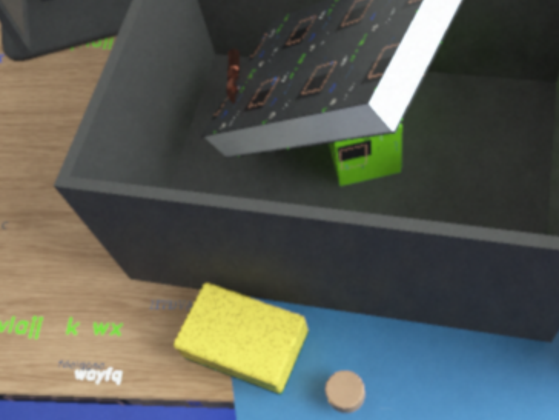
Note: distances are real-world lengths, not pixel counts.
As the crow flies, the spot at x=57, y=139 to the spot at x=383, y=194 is 0.37m.
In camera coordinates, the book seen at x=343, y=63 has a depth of 0.53m.
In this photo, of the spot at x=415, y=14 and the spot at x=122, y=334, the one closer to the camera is the spot at x=415, y=14.
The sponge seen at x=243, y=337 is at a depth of 0.58m.
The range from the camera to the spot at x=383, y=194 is 0.67m.
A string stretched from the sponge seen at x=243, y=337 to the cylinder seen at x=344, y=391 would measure 0.10m.
